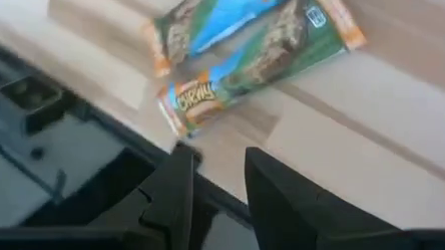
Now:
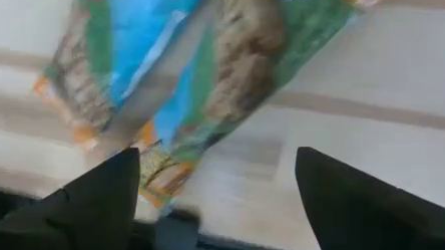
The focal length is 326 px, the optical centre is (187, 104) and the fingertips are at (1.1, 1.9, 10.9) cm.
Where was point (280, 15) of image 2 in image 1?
[305, 33]
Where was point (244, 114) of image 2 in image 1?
[265, 83]
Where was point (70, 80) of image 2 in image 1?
[175, 27]
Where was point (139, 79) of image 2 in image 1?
[213, 43]
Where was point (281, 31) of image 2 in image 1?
[303, 41]
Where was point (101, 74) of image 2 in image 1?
[194, 31]
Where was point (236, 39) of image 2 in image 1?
[277, 37]
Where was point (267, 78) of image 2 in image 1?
[284, 66]
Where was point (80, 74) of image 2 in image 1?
[183, 25]
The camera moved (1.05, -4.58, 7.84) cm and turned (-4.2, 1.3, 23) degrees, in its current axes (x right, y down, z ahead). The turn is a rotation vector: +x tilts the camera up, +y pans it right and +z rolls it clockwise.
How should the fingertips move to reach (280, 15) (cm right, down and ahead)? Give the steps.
Same point in image 1: (305, 33)
Lens distortion: small
Corrected for the turn = (305, 33) rotated by (4.2, -1.3, -23) degrees = (257, -31)
Disparity in y = -31 - 15 = -46 px
Pixels from centre = -31 - 104 = -135 px
Depth = (focal length · move down - pixels from centre · move ahead) / disparity = (326 · (-4.58) - (-135) · 7.84) / (-46) = (-1493.08 - (-1058.4)) / (-46) = -434.68 / (-46) = 9.4 cm
Right of the camera = (x - centre x) · depth / focal length = (280 - 187) · 9.4 / 326 = 2.7 cm
Down from the camera = (y - centre y) · depth / focal length = (15 - 104) · 9.4 / 326 = -2.6 cm
Offset = (right, down, depth) - fingertips = (2.7, -2.6, 9.4) - (1.1, 1.9, 10.9) = (1.6, -4.5, -1.5) cm
Between the fingers? no
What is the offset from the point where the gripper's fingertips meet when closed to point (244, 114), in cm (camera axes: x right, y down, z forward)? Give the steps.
Same point in image 1: (265, 83)
Lens distortion: small
Corrected for the turn = (265, 83) rotated by (4.2, -1.3, -23) degrees = (239, 32)
Disparity in y = 32 - 114 = -82 px
Pixels from centre = 32 - 104 = -72 px
Depth = (focal length · move down - pixels from centre · move ahead) / disparity = (326 · (-4.58) - (-72) · 7.84) / (-82) = (-1493.08 - (-564.48)) / (-82) = -928.6 / (-82) = 11.3 cm
Right of the camera = (x - centre x) · depth / focal length = (244 - 187) · 11.3 / 326 = 2.0 cm
Down from the camera = (y - centre y) · depth / focal length = (114 - 104) · 11.3 / 326 = 0.3 cm
Offset = (right, down, depth) - fingertips = (2.0, 0.3, 11.3) - (1.1, 1.9, 10.9) = (0.9, -1.6, 0.4) cm
Between the fingers? maybe
